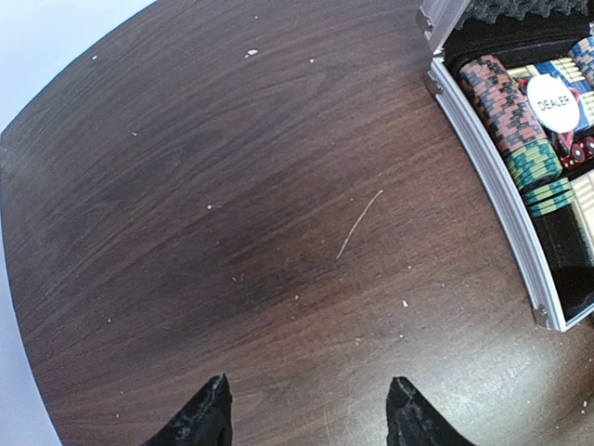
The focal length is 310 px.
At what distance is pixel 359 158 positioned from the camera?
21.3 centimetres

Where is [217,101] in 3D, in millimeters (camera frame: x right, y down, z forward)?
(-72, -108, 236)

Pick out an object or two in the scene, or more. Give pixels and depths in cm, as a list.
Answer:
- chip rows (510,111): 16.2 cm

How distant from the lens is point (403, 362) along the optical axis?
188 mm

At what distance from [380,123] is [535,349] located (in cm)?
20.5

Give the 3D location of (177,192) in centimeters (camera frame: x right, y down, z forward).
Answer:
(-9.9, -3.1, 22.7)

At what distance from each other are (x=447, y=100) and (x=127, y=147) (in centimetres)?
26.5

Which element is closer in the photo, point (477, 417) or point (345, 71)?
point (477, 417)

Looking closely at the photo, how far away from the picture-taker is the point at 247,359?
0.660 feet

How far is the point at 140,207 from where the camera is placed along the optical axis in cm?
23.0

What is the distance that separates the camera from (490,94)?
6.63 inches

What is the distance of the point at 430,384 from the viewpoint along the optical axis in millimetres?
183

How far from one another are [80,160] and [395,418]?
327 mm

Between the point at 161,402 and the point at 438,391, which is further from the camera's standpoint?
the point at 161,402

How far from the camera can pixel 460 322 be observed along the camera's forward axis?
187 mm

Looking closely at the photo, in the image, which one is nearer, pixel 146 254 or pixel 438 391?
pixel 438 391

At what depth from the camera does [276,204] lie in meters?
0.21

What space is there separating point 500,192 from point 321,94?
149mm
